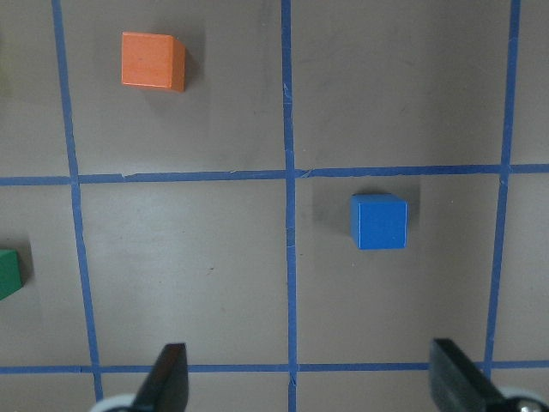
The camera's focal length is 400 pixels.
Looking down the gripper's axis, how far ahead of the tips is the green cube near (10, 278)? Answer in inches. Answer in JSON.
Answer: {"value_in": 11.6}
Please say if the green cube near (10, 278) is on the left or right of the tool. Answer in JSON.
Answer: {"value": "left"}
